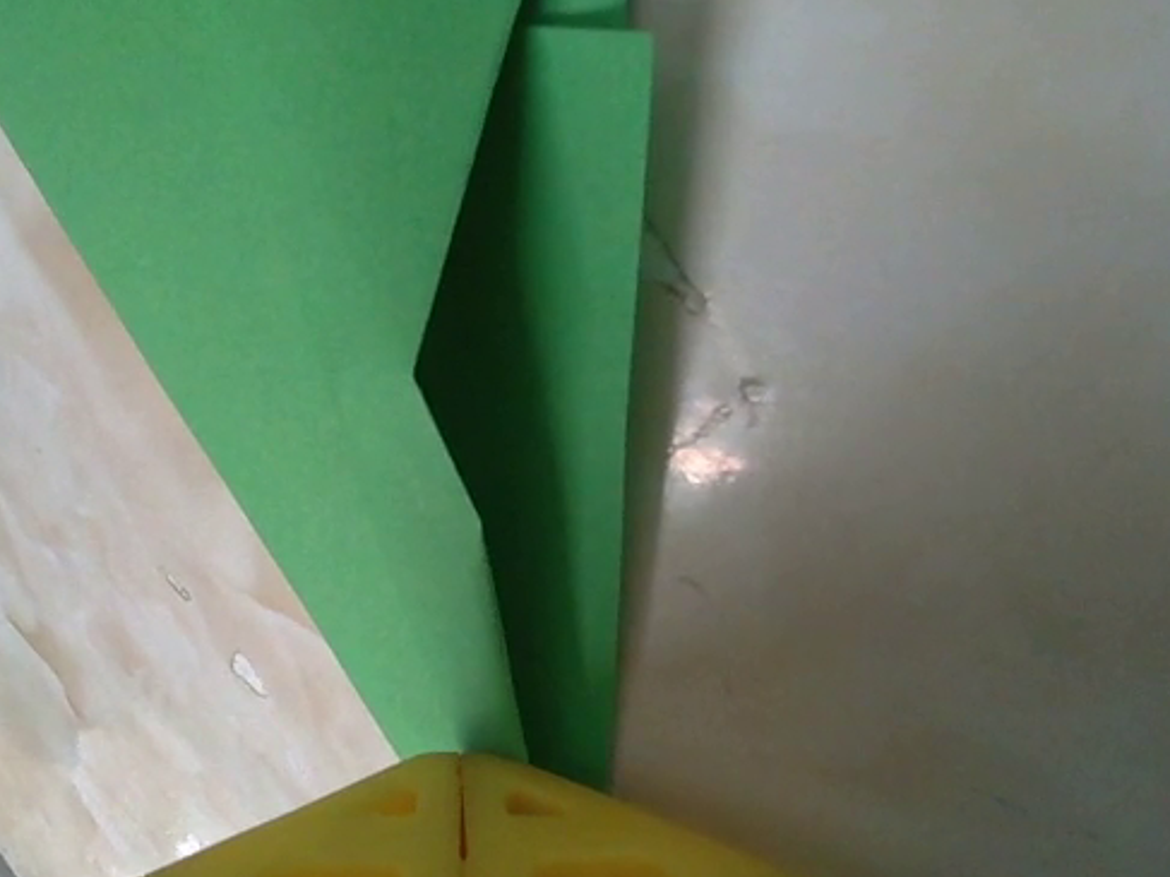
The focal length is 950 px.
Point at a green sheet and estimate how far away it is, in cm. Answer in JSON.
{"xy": [236, 63], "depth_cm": 8.3}
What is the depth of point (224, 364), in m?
0.102
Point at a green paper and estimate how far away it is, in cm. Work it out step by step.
Position in the image: (529, 339)
Endpoints: (511, 657), (547, 28)
Size in the image = √((547 - 511)² + (657 - 28)²) = 630 px
Actual size ≈ 5.1 cm
Distance from the camera = focal length · actual size / size in the image = 950 · 5.1 / 630 = 7.7 cm
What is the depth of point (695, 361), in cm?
7.0
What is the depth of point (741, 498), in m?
0.071
